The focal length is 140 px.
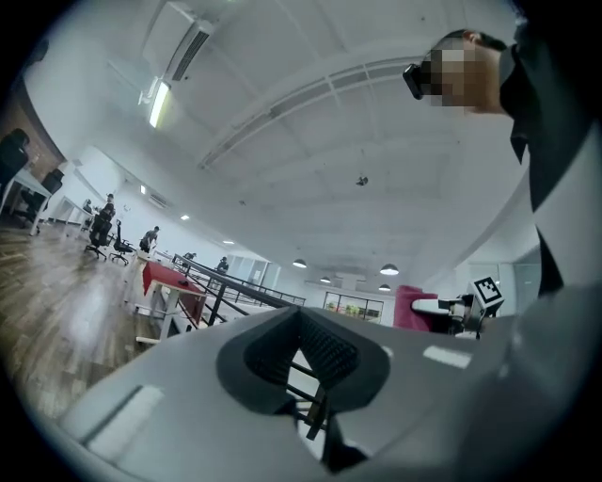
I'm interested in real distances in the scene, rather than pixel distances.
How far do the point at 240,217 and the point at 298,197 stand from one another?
2.031 meters

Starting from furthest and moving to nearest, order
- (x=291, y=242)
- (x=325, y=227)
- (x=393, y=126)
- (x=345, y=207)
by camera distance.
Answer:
(x=291, y=242), (x=325, y=227), (x=345, y=207), (x=393, y=126)

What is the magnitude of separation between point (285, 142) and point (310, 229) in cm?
304.6

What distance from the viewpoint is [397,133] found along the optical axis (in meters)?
1.709

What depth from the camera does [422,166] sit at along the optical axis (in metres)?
1.996

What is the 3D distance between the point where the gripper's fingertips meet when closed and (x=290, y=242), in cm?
598.7

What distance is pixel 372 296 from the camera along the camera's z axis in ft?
21.326

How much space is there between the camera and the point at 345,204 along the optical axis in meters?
3.552

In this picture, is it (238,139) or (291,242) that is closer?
(238,139)

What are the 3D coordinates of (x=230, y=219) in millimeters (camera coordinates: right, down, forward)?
(-2111, -638, 4203)

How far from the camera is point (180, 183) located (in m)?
2.909

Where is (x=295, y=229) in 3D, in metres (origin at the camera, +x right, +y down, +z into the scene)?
(-0.084, -0.406, 5.286)

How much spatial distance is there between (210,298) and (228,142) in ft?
13.397

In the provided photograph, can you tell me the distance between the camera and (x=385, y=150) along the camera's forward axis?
2044mm

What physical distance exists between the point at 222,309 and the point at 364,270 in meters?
6.304

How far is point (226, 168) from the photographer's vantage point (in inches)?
129.19

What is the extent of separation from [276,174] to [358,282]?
20.709 feet

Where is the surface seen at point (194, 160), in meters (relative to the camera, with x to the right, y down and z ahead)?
(-2.748, -2.111, 2.976)

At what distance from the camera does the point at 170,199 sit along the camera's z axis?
284.2 cm

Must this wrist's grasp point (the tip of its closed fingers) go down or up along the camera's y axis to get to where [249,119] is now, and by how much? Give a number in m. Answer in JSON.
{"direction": "up", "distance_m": 2.080}

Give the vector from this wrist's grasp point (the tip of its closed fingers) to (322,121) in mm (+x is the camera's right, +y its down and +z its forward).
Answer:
(392, -2014, 1827)

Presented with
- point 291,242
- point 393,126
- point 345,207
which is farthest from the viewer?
point 291,242

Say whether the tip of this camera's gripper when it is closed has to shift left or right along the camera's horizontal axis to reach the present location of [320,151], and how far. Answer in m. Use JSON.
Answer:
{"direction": "right", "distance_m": 0.418}

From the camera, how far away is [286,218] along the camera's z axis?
16.050 feet

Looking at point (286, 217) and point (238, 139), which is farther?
point (286, 217)

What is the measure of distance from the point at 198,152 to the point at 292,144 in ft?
7.770
